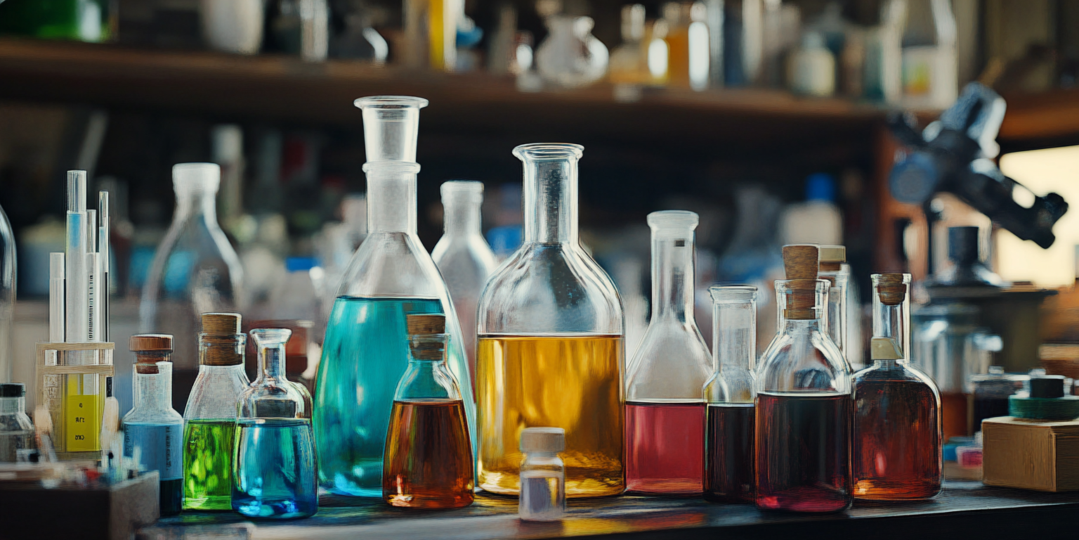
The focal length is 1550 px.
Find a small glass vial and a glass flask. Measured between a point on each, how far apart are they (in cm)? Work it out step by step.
Small glass vial: at (541, 475), depth ~ 88.7 cm
Glass flask: at (378, 310), depth ~ 97.6 cm
Offset across the image ~ 13.8 cm
Depth offset = 97.6 - 88.7 = 8.9 cm
Total distance = sqrt(offset across the image**2 + depth offset**2) = sqrt(13.8**2 + 8.9**2) = 16.4 cm
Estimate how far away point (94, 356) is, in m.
0.943
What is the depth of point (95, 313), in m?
0.968
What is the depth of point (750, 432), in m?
0.927
